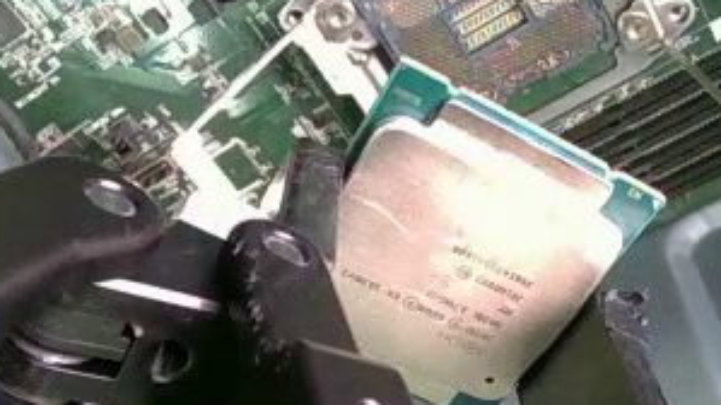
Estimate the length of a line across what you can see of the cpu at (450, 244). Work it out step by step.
Real size: about 4.2 cm
Opposite edges: (343, 185), (575, 313)
Apparent size = sqrt((575 - 343)^2 + (313 - 185)^2) = 265 px
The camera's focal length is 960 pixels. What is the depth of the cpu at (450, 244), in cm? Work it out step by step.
Depth = focal length * real size / apparent size = 960 * 4.2 / 265 = 15.2 cm
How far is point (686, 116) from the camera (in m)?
0.288
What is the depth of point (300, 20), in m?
0.271
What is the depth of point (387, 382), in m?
0.093
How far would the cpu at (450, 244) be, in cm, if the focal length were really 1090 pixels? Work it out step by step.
Depth = focal length * real size / apparent size = 1090 * 4.2 / 265 = 17.3 cm
